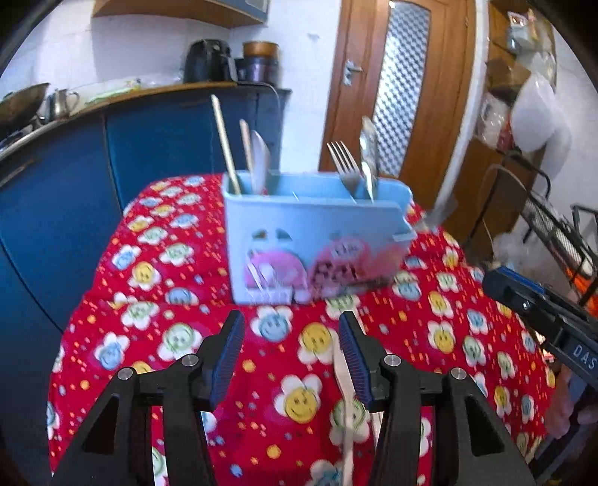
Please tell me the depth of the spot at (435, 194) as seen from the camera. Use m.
1.334m
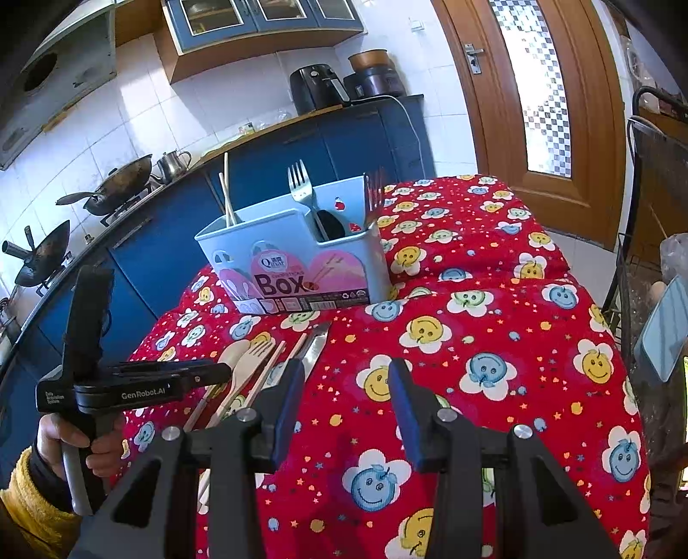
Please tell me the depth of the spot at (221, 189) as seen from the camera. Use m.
0.720m
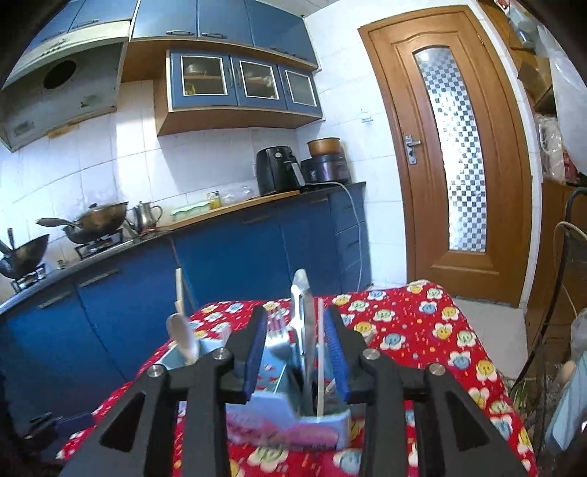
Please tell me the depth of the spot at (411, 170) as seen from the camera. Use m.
1.180m
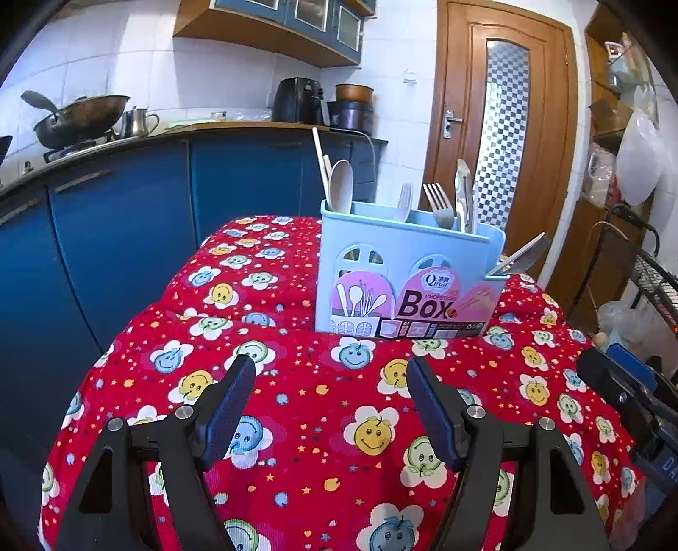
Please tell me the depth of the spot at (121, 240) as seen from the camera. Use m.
0.458m
